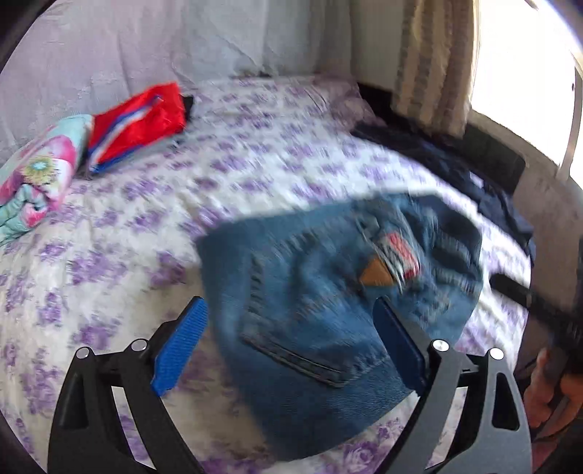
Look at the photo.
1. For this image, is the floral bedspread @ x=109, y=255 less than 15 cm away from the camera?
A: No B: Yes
A
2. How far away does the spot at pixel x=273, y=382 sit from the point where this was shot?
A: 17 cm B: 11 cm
B
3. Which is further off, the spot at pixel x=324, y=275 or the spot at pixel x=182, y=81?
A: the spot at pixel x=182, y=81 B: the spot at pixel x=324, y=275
A
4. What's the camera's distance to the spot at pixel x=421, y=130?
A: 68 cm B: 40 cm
A
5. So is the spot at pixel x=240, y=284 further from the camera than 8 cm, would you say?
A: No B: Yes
B
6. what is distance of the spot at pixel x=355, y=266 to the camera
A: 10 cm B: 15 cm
B
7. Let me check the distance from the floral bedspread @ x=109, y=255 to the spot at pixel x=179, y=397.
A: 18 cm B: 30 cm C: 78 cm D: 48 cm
A
